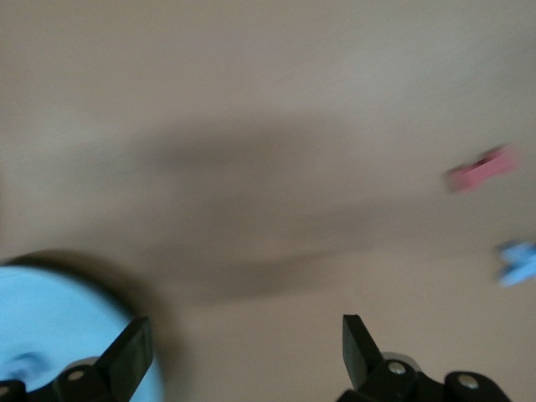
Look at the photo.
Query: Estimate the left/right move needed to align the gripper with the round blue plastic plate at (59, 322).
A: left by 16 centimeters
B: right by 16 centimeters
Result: A
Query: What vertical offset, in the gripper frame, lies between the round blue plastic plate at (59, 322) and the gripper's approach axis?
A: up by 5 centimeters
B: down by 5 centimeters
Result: B
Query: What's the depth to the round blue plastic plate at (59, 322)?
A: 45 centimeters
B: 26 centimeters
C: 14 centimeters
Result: B
